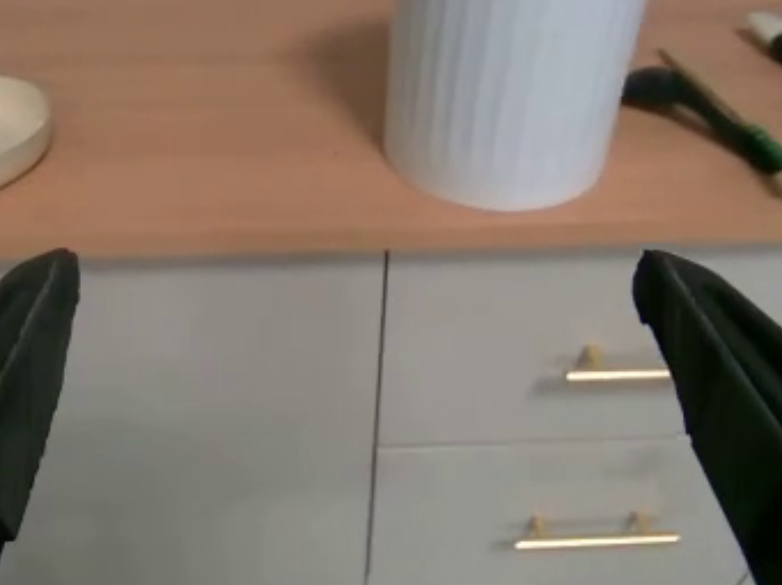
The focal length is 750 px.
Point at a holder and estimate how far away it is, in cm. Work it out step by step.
Position in the image: (521, 26)
Edges: (393, 29), (633, 47)
Span in pixels = √((633 − 393)² + (47 − 29)²) = 241 px
Physical span ≈ 12.9 cm
Distance = focal length × physical span ÷ span in pixels = 750 × 12.9 ÷ 241 = 40.1 cm
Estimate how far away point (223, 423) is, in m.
0.571
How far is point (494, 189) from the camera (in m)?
0.432
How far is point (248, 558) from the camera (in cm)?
71.6
